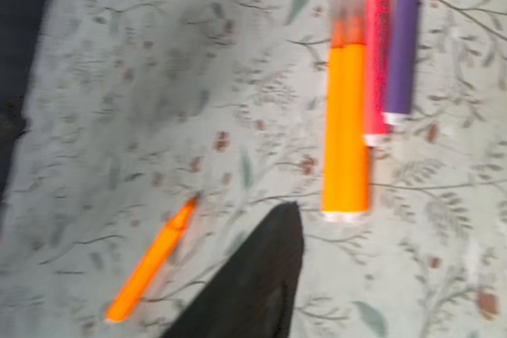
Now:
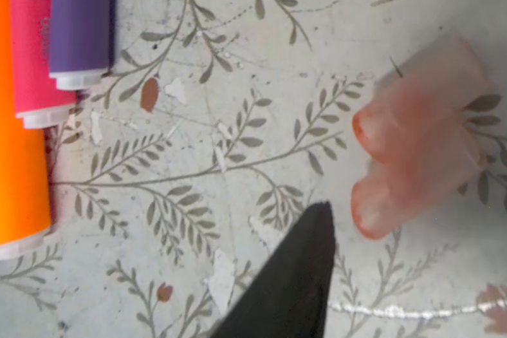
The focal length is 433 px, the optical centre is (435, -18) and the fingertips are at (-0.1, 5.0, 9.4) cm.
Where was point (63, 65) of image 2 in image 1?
[390, 109]
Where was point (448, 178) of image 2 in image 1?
out of view
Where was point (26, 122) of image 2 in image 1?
[367, 140]
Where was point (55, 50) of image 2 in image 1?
[386, 101]
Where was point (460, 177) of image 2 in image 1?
out of view
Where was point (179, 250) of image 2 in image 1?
[445, 234]
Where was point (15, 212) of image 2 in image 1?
[356, 195]
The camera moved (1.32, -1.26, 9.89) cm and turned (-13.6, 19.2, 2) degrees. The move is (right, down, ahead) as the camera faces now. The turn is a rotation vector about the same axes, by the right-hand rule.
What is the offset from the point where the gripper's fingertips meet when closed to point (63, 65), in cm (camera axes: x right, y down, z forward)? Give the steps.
In image 1: (390, 109)
Lens distortion: small
With the camera's turn undone = (390, 109) rotated by (13.6, -19.2, -2) degrees = (240, 13)
Parallax in x = 240 - 63 = 177 px
Pixels from centre = 240 - 435 = -195 px
Depth = (focal length * move right - pixels from centre * move ahead) / parallax = (433 * 1.32 - (-195) * 9.89) / 177 = (571.56 - (-1928.55)) / 177 = 2500.11 / 177 = 14.1 cm
Right of the camera: about -12.1 cm
Down from the camera: about 2.5 cm
From the fingertips = (right, down, depth) - fingertips = (-12.1, 2.5, 14.1) - (-0.1, 5.0, 9.4) = (-12.0, -2.5, 4.7) cm
Between the fingers? no
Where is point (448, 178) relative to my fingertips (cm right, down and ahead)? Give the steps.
In image 1: out of view, so can't triangulate
Depth: about 11.7 cm
Right of the camera: about 0.3 cm
Down from the camera: about 5.0 cm
From the fingertips = (right, down, depth) - fingertips = (0.3, 5.0, 11.7) - (-0.1, 5.0, 9.4) = (0.4, 0.0, 2.3) cm
Between the fingers? no
